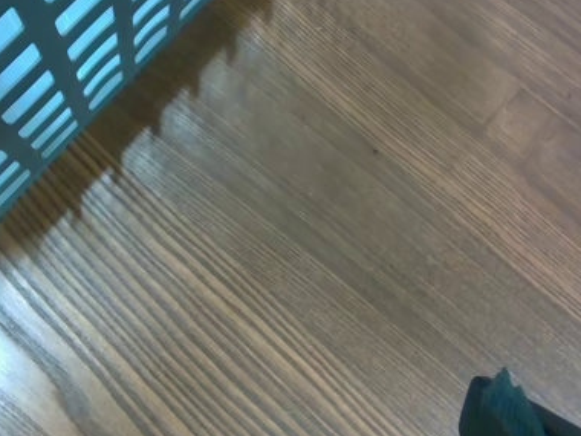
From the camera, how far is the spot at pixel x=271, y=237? Estimated at 31.4 cm.
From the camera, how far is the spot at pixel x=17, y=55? Estimated at 15.5 cm.
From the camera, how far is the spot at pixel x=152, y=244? Estimated at 29.9 cm.
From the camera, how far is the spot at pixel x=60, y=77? Estimated at 19.4 cm.
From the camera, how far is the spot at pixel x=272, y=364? Estimated at 30.2 cm.
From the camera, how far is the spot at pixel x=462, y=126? Estimated at 35.2 cm.
